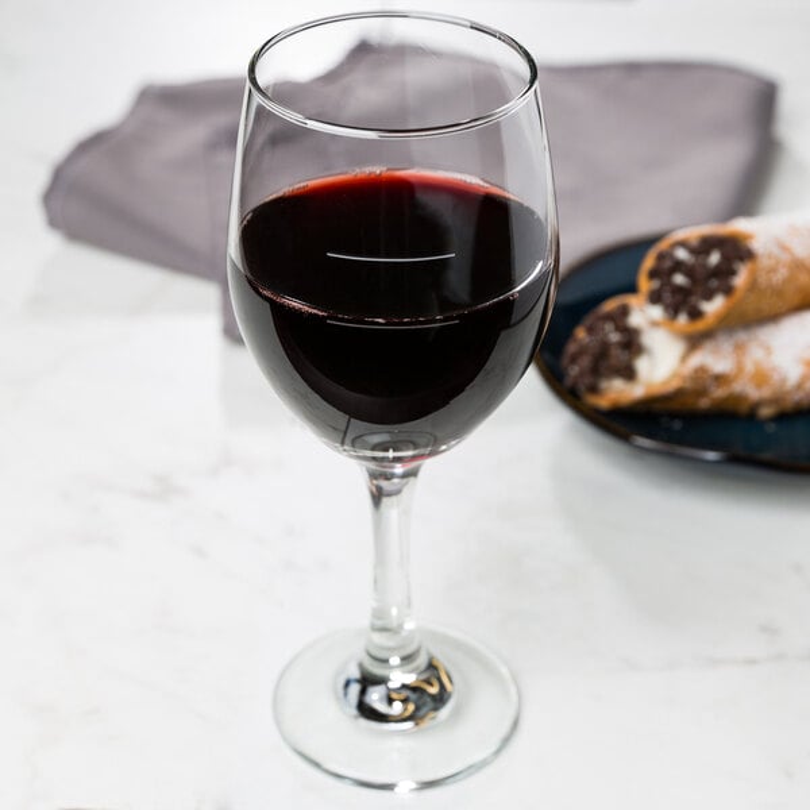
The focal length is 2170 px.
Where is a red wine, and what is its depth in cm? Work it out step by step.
Location: (393, 305)
Opposite edges: (234, 303), (547, 308)
Size in the image = √((547 - 234)² + (308 - 303)²) = 313 px
Real size ≈ 8.3 cm
Depth = focal length × real size / size in the image = 2170 × 8.3 / 313 = 57.5 cm
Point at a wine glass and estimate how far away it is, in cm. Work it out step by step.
Location: (390, 335)
Opposite edges: (390, 11), (396, 789)
Size in the image = √((396 - 390)² + (789 - 11)²) = 778 px
Real size ≈ 20.8 cm
Depth = focal length × real size / size in the image = 2170 × 20.8 / 778 = 58.0 cm
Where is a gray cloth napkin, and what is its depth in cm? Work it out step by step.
Location: (596, 155)
Opposite edges: (50, 188), (768, 139)
Size in the image = √((768 - 50)² + (188 - 139)²) = 720 px
Real size ≈ 29.3 cm
Depth = focal length × real size / size in the image = 2170 × 29.3 / 720 = 88.3 cm
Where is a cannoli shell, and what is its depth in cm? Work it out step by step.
Location: (623, 386)
Opposite edges: (609, 299), (629, 407)
Size in the image = √((629 - 609)² + (407 - 299)²) = 110 px
Real size ≈ 3.7 cm
Depth = focal length × real size / size in the image = 2170 × 3.7 / 110 = 73.0 cm
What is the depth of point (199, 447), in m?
0.745
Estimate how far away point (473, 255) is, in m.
0.568
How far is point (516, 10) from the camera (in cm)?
106.1
